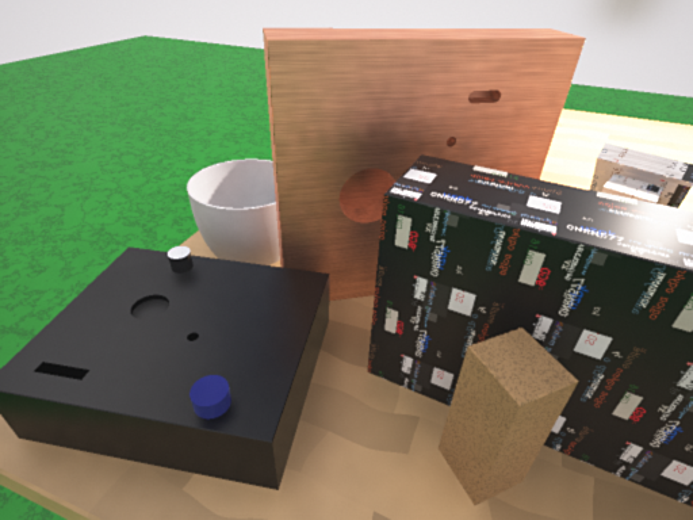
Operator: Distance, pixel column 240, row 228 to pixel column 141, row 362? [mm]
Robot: 153 mm.
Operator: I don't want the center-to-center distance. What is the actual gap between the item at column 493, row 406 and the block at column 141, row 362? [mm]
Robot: 93 mm.
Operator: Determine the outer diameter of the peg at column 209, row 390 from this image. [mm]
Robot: 21 mm.
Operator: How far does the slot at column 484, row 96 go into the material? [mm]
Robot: 14 mm.
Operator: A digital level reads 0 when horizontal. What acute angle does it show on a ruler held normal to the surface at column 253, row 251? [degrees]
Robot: 13°.
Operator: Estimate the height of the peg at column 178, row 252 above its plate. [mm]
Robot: 14 mm.
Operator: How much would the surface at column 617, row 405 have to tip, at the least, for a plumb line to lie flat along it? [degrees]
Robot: 0°.
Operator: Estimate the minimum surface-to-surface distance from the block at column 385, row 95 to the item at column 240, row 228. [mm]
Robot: 11 mm.
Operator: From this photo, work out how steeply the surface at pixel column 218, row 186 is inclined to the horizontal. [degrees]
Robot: 87°.
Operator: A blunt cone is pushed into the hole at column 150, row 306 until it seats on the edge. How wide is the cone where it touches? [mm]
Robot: 26 mm.
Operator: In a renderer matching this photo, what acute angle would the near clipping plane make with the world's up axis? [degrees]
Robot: 36°.
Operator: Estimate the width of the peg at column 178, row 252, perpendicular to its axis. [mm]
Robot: 17 mm.
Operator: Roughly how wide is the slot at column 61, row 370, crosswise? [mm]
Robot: 8 mm.
